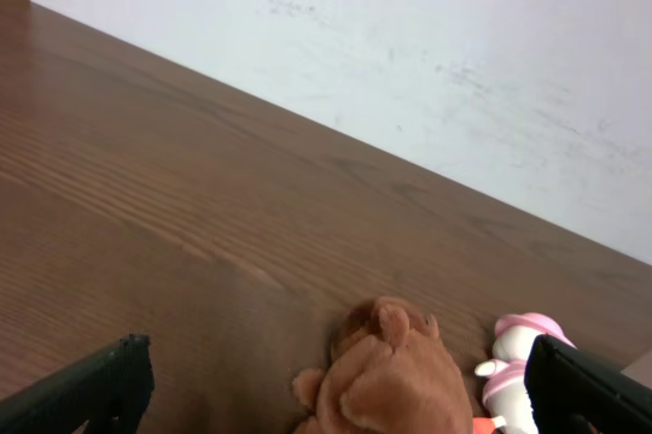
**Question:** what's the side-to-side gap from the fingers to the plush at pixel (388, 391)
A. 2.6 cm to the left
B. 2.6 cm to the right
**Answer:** B. 2.6 cm to the right

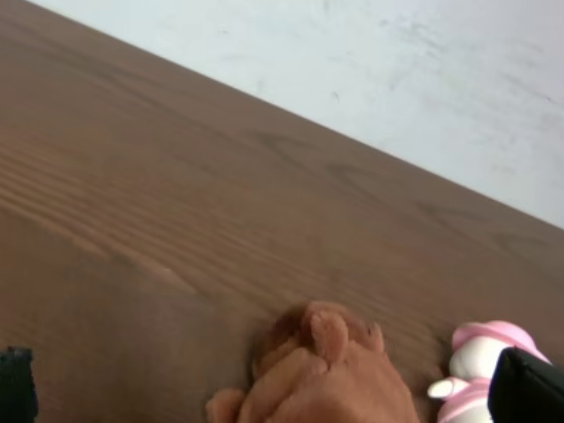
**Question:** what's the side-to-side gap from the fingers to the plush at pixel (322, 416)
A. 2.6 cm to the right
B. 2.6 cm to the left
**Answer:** A. 2.6 cm to the right

